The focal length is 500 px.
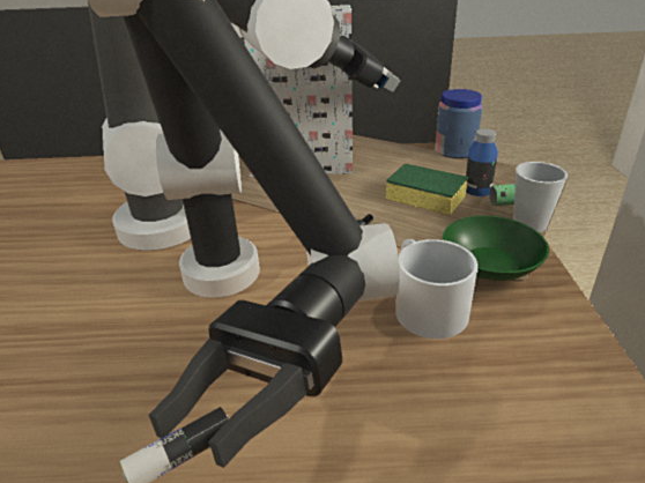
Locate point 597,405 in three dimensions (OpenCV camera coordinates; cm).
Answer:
(26.7, 15.9, 47.9)

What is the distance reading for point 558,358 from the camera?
20.83 inches

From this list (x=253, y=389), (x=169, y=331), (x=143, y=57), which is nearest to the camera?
(x=143, y=57)

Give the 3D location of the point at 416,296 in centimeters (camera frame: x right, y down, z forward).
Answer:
(10.3, 6.0, 53.9)

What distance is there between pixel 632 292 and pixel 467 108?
597mm

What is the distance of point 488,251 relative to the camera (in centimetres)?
68.7

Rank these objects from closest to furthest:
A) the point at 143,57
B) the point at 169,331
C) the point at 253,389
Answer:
1. the point at 143,57
2. the point at 253,389
3. the point at 169,331

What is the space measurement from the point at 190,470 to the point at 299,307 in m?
0.178

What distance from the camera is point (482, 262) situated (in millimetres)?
665

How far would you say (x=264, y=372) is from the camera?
1.298ft

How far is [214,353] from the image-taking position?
0.400 m

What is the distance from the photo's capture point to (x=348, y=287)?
461 mm

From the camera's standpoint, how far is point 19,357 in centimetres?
56.6

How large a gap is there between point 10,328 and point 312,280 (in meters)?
0.407

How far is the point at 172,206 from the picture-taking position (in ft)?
2.430

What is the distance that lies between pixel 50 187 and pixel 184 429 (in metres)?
0.751

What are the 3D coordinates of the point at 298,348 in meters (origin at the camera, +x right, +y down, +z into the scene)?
(-0.018, 0.080, 0.372)

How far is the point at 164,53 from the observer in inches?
16.72

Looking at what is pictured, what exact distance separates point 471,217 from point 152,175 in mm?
448

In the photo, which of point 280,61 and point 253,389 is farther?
point 280,61

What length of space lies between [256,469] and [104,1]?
40.1 centimetres

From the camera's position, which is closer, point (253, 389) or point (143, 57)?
point (143, 57)
